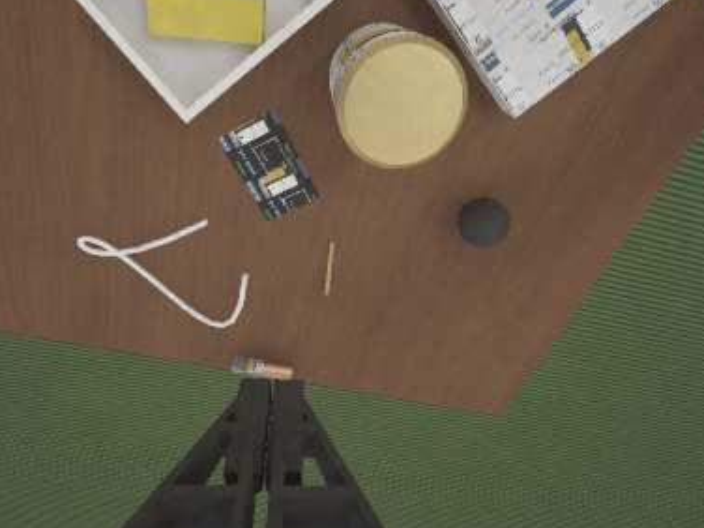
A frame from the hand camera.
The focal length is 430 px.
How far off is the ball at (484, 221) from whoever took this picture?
0.369m
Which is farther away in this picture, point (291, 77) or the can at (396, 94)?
point (291, 77)
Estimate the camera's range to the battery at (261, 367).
0.471m
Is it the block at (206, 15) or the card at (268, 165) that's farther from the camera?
the card
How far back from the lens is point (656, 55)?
0.350m
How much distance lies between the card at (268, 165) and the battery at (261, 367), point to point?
0.226m
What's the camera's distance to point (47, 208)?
0.367m
